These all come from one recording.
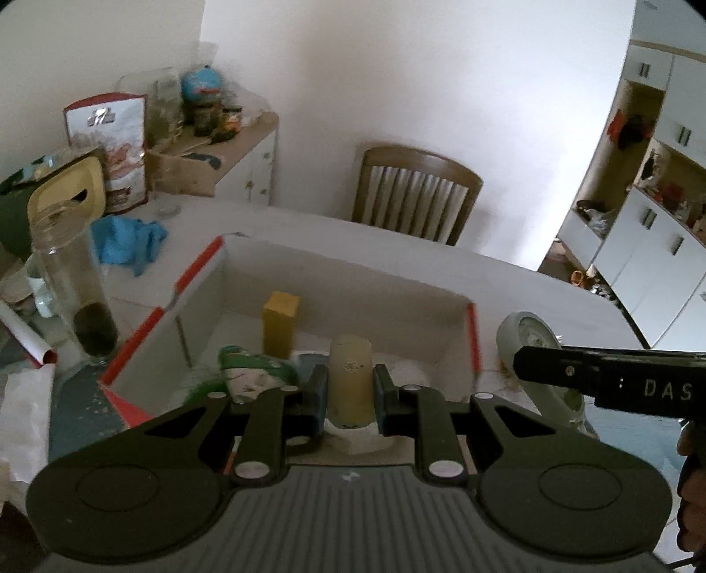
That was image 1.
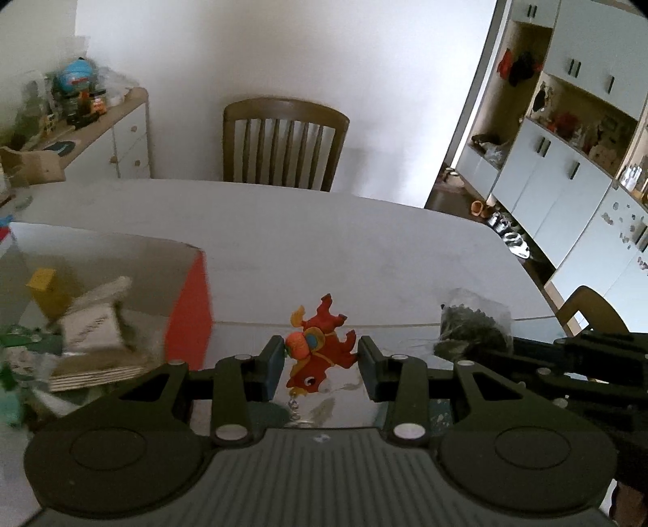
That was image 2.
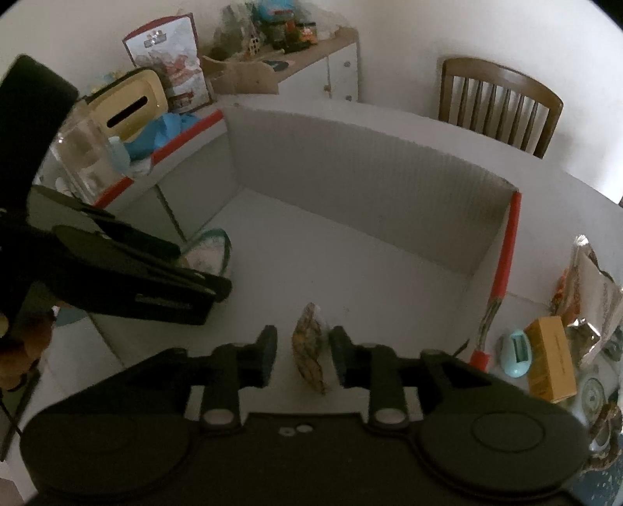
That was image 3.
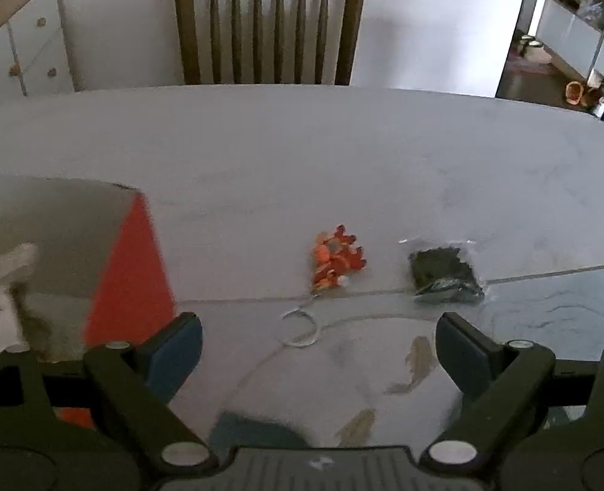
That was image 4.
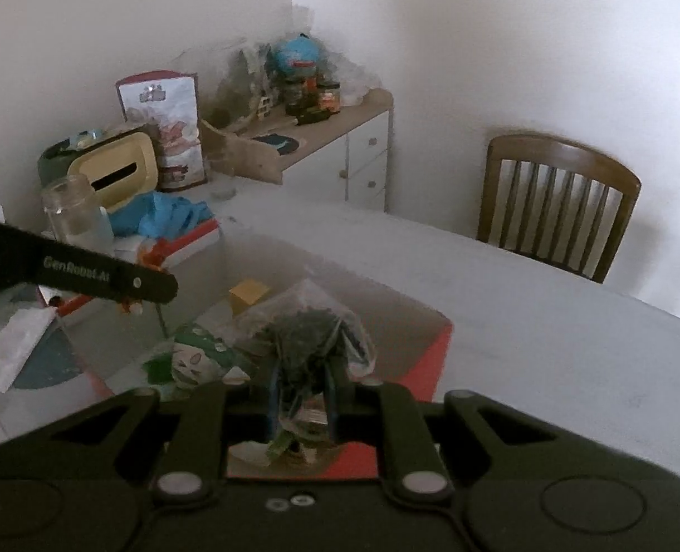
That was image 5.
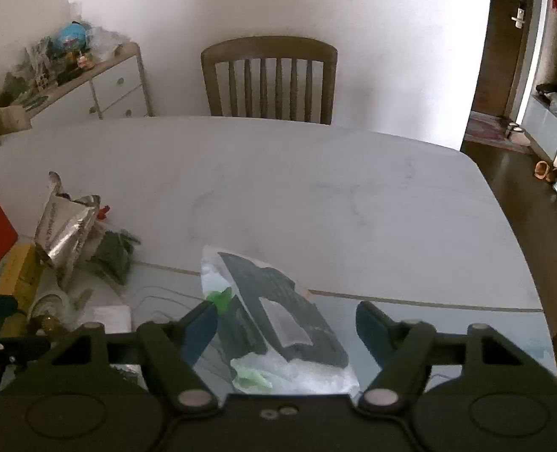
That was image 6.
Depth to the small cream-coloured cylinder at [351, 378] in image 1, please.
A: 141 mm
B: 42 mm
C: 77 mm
A
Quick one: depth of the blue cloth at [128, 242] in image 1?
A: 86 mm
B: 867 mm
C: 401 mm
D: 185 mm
C
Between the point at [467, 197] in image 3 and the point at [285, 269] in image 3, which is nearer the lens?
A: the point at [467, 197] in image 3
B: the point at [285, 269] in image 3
A
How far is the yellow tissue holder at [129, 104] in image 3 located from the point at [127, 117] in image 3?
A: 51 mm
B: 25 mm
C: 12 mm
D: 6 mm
B
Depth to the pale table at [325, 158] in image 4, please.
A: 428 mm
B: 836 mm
A
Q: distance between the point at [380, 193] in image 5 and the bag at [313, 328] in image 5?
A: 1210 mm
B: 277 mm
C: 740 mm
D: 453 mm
A
